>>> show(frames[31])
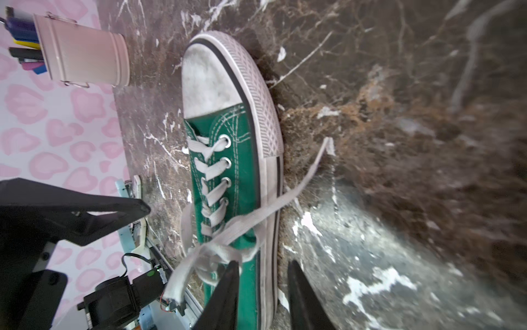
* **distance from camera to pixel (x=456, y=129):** 7.9 cm
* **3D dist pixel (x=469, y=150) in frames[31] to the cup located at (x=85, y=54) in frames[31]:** 49.7 cm
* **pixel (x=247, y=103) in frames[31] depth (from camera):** 12.4 cm
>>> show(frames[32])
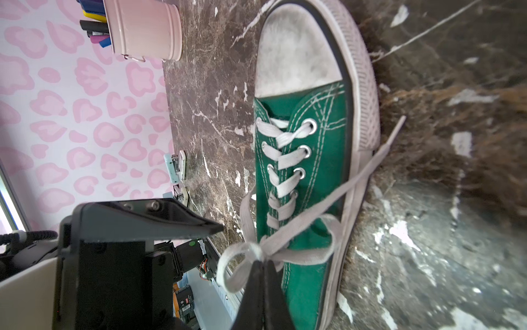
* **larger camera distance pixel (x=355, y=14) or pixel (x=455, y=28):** pixel (x=355, y=14)
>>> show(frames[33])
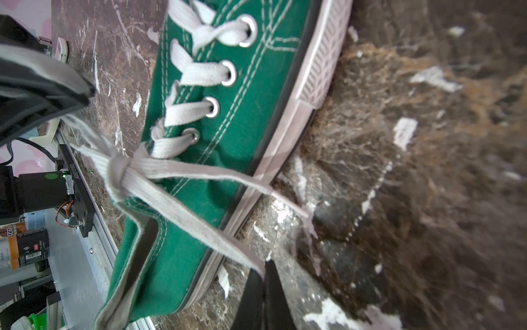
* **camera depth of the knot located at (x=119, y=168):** 8.4 cm
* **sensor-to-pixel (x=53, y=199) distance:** 32.5 cm
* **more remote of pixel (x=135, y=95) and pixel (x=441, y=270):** pixel (x=135, y=95)
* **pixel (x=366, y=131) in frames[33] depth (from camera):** 8.1 cm
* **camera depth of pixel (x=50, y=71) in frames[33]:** 6.9 cm
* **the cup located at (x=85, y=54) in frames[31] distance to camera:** 32.1 cm
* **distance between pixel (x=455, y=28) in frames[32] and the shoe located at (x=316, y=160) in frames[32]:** 8.4 cm
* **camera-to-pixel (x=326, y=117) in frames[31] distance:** 11.6 cm
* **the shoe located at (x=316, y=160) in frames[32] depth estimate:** 12.2 cm
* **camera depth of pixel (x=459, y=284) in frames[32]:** 9.8 cm
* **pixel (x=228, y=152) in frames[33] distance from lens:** 9.1 cm
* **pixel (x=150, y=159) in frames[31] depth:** 39.0 cm
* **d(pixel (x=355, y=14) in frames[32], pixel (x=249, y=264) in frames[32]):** 15.7 cm
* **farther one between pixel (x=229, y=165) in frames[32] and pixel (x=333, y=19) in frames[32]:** pixel (x=229, y=165) in frames[32]
